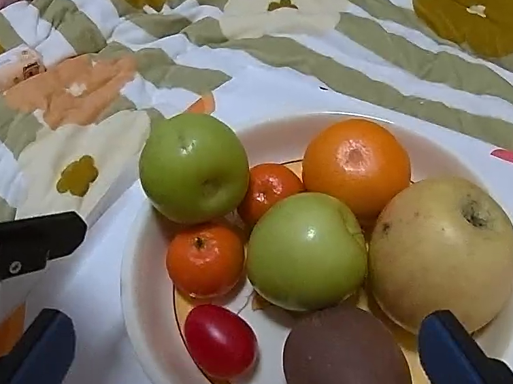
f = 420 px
How wide should I open the fingers to get around the small red tomato at pixel [220, 341]? Roughly is fine.
It measures about 36 millimeters.
